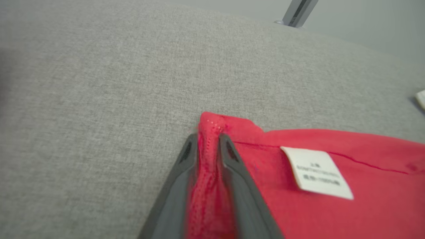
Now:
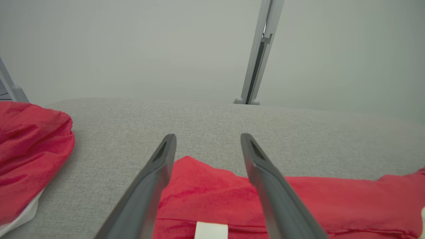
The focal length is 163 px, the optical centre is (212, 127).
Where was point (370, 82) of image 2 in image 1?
out of view
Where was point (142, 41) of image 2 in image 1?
out of view
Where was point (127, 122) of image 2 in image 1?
[111, 39]
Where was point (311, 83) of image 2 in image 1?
[387, 15]
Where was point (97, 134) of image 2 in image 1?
[45, 62]
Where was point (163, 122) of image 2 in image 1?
[184, 47]
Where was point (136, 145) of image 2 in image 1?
[131, 98]
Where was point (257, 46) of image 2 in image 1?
out of view
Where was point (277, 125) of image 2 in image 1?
[381, 81]
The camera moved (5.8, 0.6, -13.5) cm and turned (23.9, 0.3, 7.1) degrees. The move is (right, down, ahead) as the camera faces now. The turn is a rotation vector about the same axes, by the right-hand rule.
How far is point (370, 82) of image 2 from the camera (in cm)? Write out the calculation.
Match in image 1: out of view, so can't triangulate
Depth ≈ 69.3 cm
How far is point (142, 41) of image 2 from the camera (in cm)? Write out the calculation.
Match in image 1: out of view, so can't triangulate
Depth ≈ 57.7 cm
